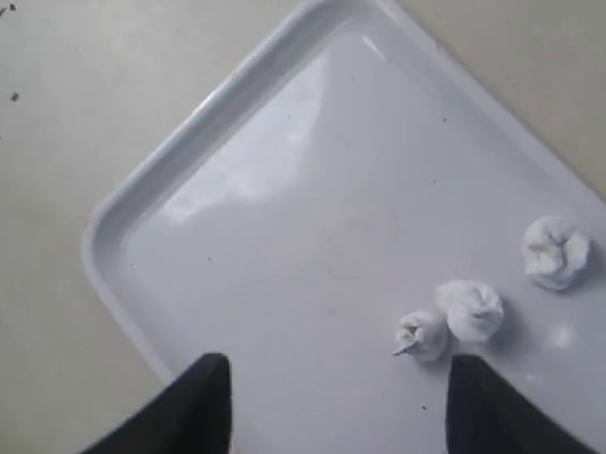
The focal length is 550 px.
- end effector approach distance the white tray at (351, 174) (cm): 14.1
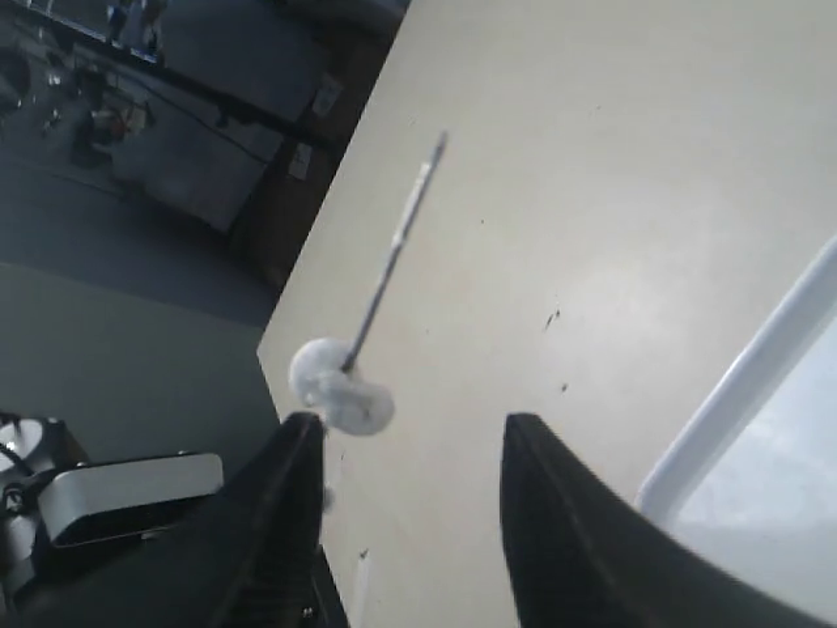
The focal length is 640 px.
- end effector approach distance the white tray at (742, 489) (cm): 13.8
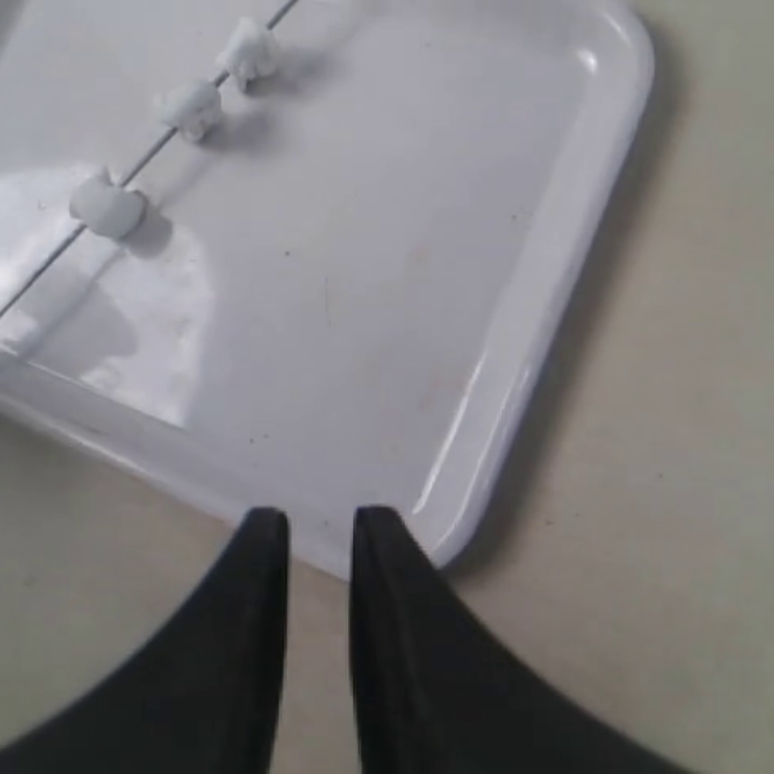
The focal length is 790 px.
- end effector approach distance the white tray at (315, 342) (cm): 13.8
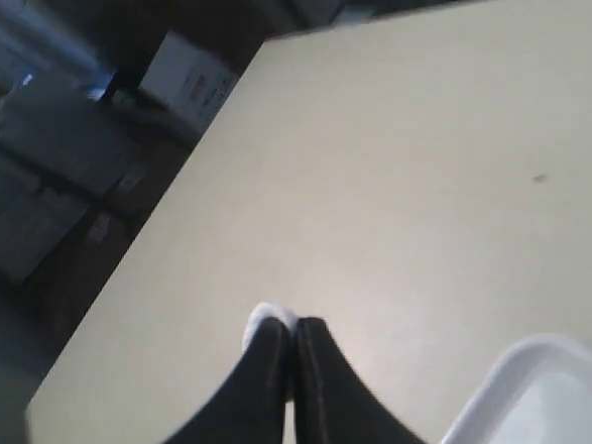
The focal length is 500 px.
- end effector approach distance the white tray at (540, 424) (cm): 11.5
